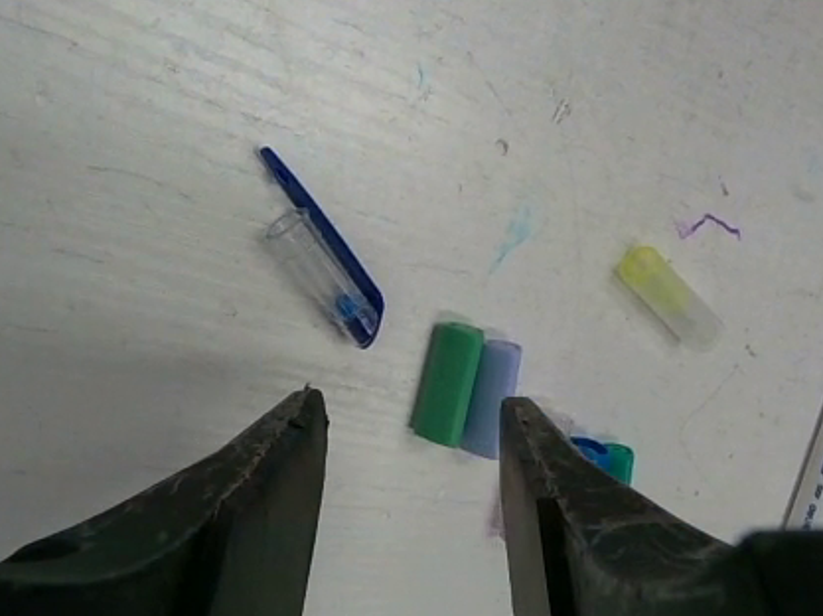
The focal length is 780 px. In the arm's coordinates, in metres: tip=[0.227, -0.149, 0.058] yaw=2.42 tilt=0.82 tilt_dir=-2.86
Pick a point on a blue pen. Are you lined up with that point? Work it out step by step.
Blue pen: pixel (314, 247)
Going straight down, the gripper lands at: (322, 358)
Gap right in the picture: about -0.002 m
Gap up in the picture: about 0.028 m
Picture right, in the arm's axes = (cos(yaw), sin(yaw)) = (cos(2.42), sin(2.42)) = (-0.751, 0.661)
Picture up, in the arm's axes = (-sin(yaw), cos(yaw)) = (-0.661, -0.751)
Move = gap right * picture right + gap up * picture up = -0.002 * (-0.751, 0.661) + 0.028 * (-0.661, -0.751) = (-0.017, -0.022) m
Target = tip + move = (0.227, -0.149) + (-0.017, -0.022) = (0.210, -0.171) m
Length of the move = sqrt((-0.017)^2 + (-0.022)^2) = 0.028 m
Lined up (within 0.02 m)? 0.028 >= 0.02, so no
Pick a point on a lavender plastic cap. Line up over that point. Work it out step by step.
Lavender plastic cap: pixel (502, 356)
Going straight down, the gripper lands at: (322, 358)
Gap right in the picture: about 0.046 m
Gap up in the picture: about -0.004 m
Picture right, in the arm's axes = (cos(yaw), sin(yaw)) = (cos(2.42), sin(2.42)) = (-0.751, 0.661)
Picture up, in the arm's axes = (-sin(yaw), cos(yaw)) = (-0.661, -0.751)
Move = gap right * picture right + gap up * picture up = 0.046 * (-0.751, 0.661) + (-0.004) * (-0.661, -0.751) = (-0.032, 0.033) m
Target = tip + move = (0.227, -0.149) + (-0.032, 0.033) = (0.195, -0.116) m
Length of the move = sqrt((-0.032)^2 + 0.033^2) = 0.046 m
Lined up before moving (within 0.02 m)? 0.046 >= 0.02, so no
